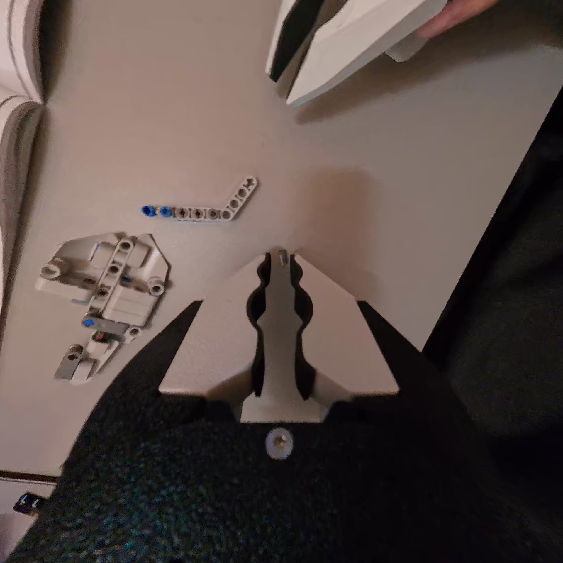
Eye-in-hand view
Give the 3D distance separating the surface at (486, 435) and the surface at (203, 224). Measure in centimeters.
I get 25.7 centimeters.
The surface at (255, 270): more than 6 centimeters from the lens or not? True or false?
true
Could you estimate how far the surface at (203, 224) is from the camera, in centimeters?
Maybe 15.0 centimeters.
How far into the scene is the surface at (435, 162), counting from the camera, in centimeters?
Depth: 16.1 centimeters.
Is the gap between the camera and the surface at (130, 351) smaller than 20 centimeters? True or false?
true
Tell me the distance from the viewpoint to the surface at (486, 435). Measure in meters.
0.179 meters from the camera.
